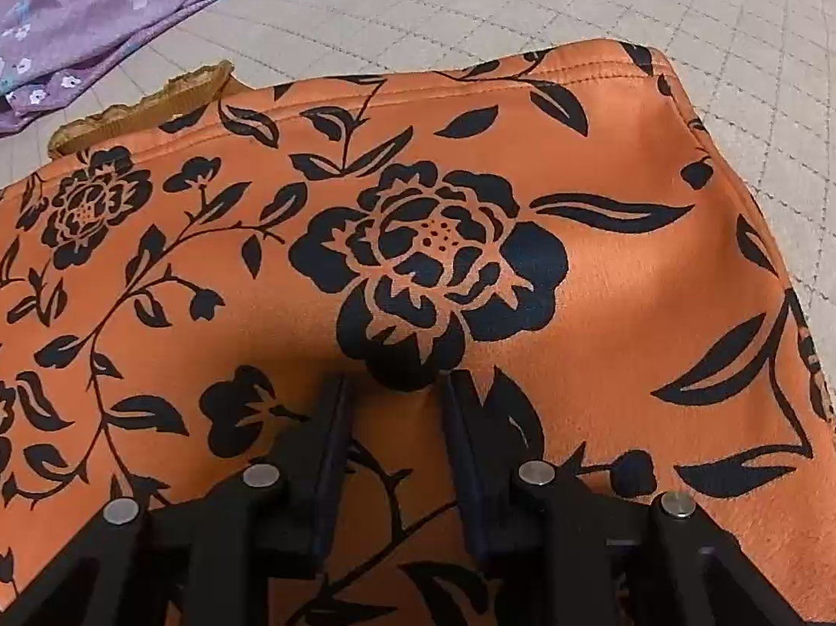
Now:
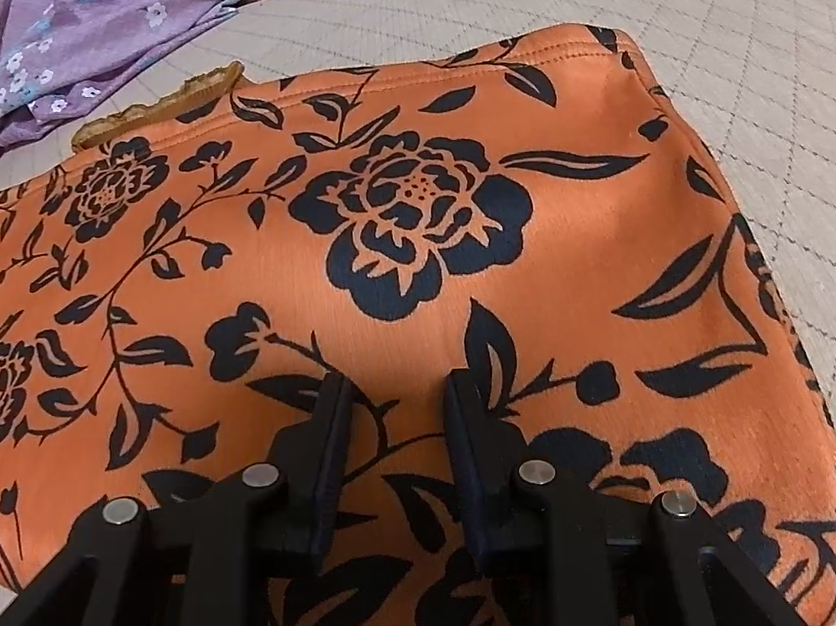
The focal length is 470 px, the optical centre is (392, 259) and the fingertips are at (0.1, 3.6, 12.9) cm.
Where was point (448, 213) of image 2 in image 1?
[473, 268]
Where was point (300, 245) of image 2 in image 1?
[304, 303]
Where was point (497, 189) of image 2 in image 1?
[528, 241]
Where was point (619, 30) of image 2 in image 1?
[654, 48]
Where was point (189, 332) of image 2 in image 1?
[182, 395]
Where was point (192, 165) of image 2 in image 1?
[178, 184]
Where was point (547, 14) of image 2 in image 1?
[568, 12]
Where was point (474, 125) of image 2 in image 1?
[499, 156]
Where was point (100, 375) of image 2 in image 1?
[88, 435]
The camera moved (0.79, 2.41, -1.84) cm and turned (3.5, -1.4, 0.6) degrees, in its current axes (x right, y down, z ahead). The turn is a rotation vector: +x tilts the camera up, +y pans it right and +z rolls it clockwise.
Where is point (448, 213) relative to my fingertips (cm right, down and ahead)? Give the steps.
In image 1: (473, 268)
Lens distortion: small
Without the rotation = (473, 268) rotated by (-3.5, 1.4, -0.6) degrees = (485, 296)
Parallax in y = 296 - 213 = 83 px
Pixels from centre = 296 - 259 = 37 px
Depth = (focal length * move down - pixels from centre * move ahead) / parallax = (470 * 2.41 - 37 * (-1.84)) / 83 = (1132.7 - (-68.08)) / 83 = 1200.78 / 83 = 14.5 cm
Right of the camera = (x - centre x) * depth / focal length = (448 - 392) * 14.5 / 470 = 1.7 cm
Down from the camera = (y - centre y) * depth / focal length = (213 - 259) * 14.5 / 470 = -1.4 cm
Offset = (right, down, depth) - fingertips = (1.7, -1.4, 14.5) - (0.1, 3.6, 12.9) = (1.6, -5.0, 1.6) cm
Would the fingertips close on that exact spot? no
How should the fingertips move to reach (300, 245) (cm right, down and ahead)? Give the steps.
In image 1: (304, 303)
Lens distortion: small
Without the rotation = (304, 303) rotated by (-3.5, 1.4, -0.6) degrees = (316, 333)
Parallax in y = 333 - 245 = 88 px
Pixels from centre = 333 - 259 = 74 px
Depth = (focal length * move down - pixels from centre * move ahead) / parallax = (470 * 2.41 - 74 * (-1.84)) / 88 = (1132.7 - (-136.16)) / 88 = 1268.86 / 88 = 14.4 cm
Right of the camera = (x - centre x) * depth / focal length = (300 - 392) * 14.4 / 470 = -2.8 cm
Down from the camera = (y - centre y) * depth / focal length = (245 - 259) * 14.4 / 470 = -0.4 cm
Offset = (right, down, depth) - fingertips = (-2.8, -0.4, 14.4) - (0.1, 3.6, 12.9) = (-2.9, -4.0, 1.5) cm
Would the fingertips close on that exact spot? no
